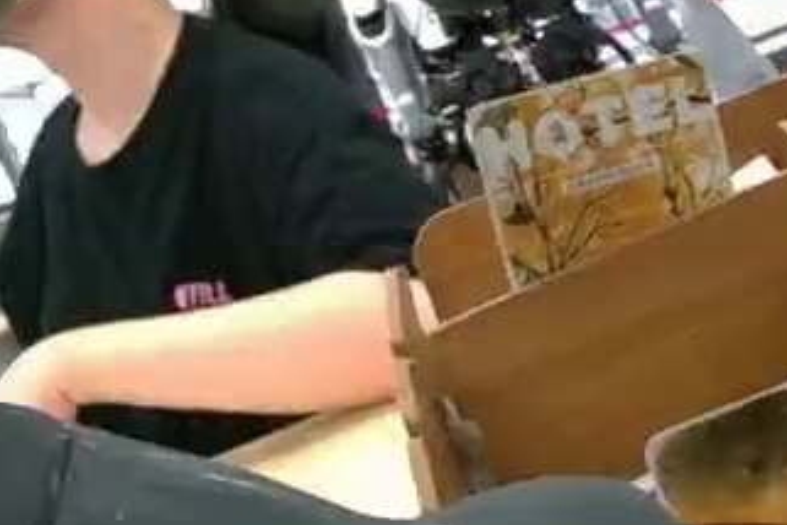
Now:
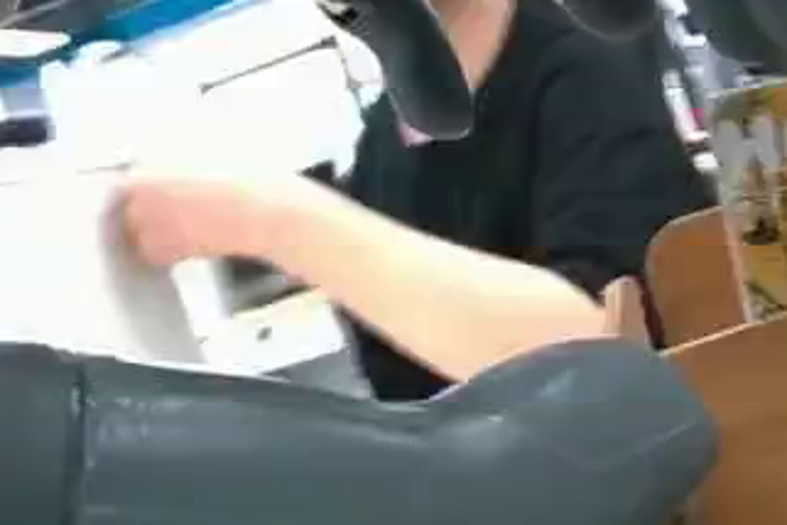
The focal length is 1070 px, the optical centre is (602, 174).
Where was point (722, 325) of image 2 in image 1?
[492, 294]
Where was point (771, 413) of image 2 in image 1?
[536, 359]
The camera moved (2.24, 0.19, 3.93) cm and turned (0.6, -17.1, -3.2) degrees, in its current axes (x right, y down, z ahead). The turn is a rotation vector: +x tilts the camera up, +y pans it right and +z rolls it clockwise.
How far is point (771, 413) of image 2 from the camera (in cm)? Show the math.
Match in image 1: (536, 359)
Lens distortion: small
With the camera's turn undone = (536, 359) rotated by (-0.6, 17.1, 3.2) degrees = (849, 381)
Shift in x = 849 - 771 = 78 px
Pixels from centre = 849 - 602 = 247 px
Depth = (focal length × move right - pixels from centre × move ahead) / shift = (1070 × 2.24 - 247 × 3.93) / 78 = (2396.8 - 970.71) / 78 = 1426.09 / 78 = 18.3 cm
